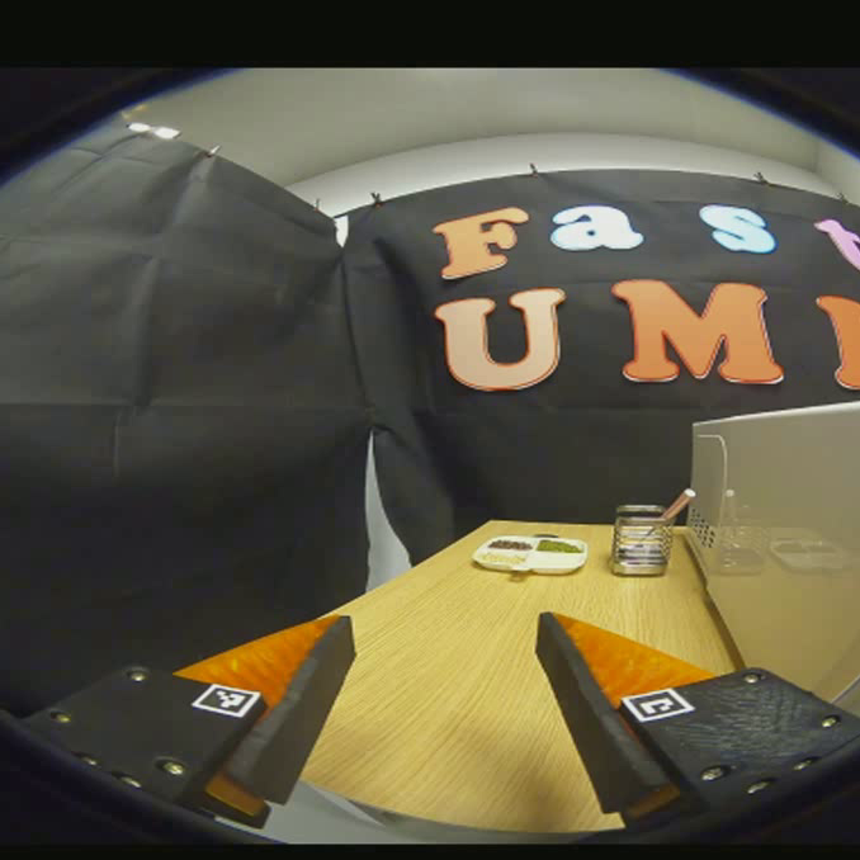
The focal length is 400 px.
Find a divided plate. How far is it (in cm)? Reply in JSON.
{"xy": [529, 552], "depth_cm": 59.2}
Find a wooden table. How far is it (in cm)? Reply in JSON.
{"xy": [461, 709], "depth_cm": 23.2}
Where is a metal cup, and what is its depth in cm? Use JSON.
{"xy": [642, 540], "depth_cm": 48.8}
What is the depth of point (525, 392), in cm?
92.5
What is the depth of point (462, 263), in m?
1.015
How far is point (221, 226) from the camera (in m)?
0.749
